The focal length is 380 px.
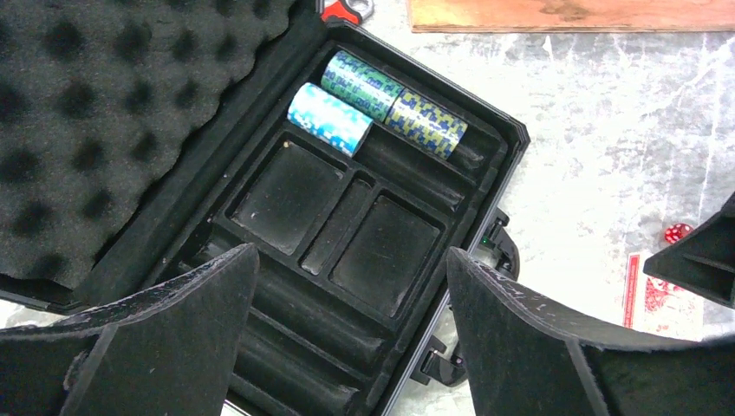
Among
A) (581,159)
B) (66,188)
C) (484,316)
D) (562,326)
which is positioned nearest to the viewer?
(562,326)

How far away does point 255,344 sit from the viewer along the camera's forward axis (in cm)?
30.0

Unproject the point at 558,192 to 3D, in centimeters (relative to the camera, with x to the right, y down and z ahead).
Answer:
(19.7, -1.8, 38.2)

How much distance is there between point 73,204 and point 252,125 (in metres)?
0.137

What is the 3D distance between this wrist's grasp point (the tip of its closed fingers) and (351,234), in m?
0.181

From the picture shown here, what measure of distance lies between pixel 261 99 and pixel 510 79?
0.888ft

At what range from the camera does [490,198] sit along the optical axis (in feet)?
1.050

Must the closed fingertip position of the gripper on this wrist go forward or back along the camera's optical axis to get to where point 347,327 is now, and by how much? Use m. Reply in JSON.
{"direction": "forward", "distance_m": 0.162}

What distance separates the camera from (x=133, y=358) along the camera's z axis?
0.230 ft

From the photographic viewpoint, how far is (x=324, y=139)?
1.095 ft

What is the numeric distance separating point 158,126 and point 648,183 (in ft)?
1.557

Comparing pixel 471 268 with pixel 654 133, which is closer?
pixel 471 268

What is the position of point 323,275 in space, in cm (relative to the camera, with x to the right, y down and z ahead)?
(-3.5, 5.4, 31.1)

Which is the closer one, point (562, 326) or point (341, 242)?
point (562, 326)

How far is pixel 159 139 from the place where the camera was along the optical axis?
0.278m

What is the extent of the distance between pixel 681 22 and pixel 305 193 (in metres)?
0.494

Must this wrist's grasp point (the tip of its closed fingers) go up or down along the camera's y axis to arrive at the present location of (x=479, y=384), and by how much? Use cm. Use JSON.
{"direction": "down", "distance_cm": 3.3}

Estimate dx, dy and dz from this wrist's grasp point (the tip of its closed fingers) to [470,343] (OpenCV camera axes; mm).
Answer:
(38, 24, -33)

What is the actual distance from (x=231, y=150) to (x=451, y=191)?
198mm

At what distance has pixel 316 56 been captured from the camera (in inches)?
13.42

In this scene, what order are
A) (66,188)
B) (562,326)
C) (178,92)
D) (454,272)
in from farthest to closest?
(178,92) > (66,188) > (454,272) > (562,326)

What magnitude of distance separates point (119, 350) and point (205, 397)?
4.5 centimetres

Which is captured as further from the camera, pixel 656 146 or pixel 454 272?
pixel 656 146

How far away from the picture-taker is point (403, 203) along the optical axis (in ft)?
1.115

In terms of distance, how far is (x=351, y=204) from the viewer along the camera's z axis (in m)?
0.343

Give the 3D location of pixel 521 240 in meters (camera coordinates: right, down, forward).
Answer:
(0.151, 0.029, 0.365)

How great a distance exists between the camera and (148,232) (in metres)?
0.268
